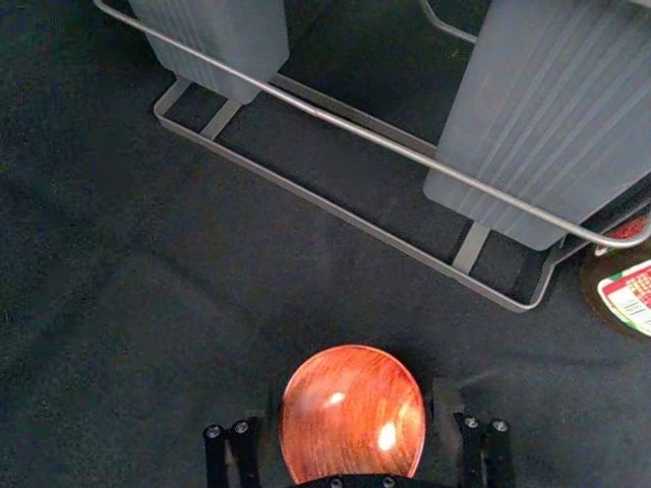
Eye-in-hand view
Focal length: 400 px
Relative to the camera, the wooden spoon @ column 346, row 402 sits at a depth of 198 mm.
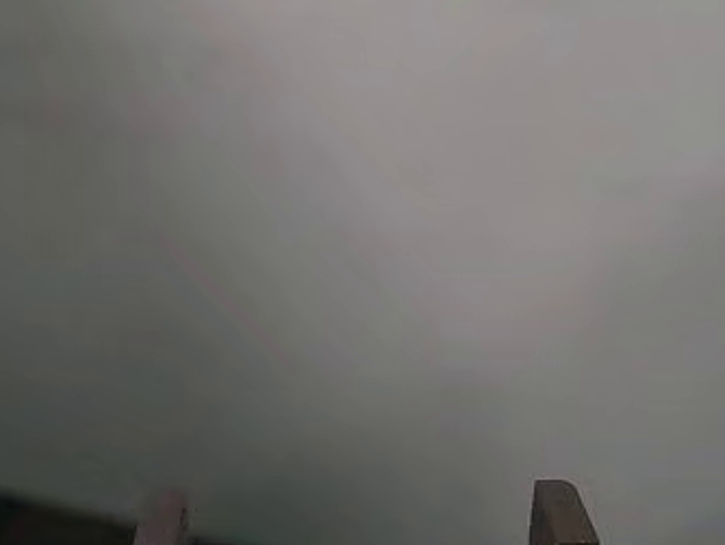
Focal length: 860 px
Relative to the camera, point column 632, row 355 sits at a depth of 688 mm.
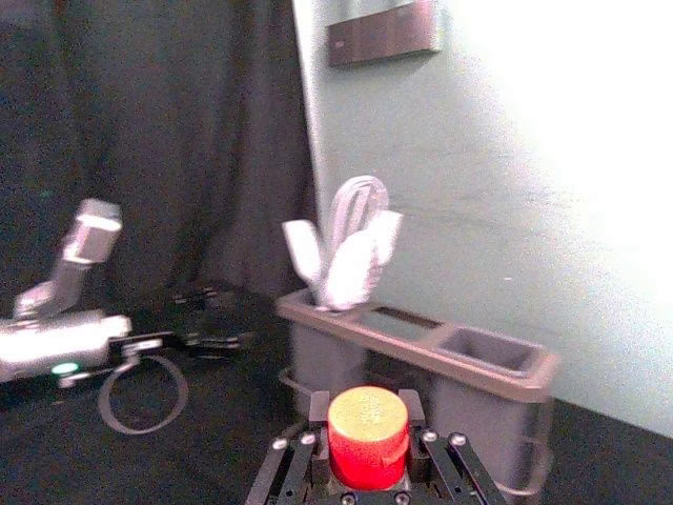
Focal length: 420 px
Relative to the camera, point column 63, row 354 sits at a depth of 394 mm.
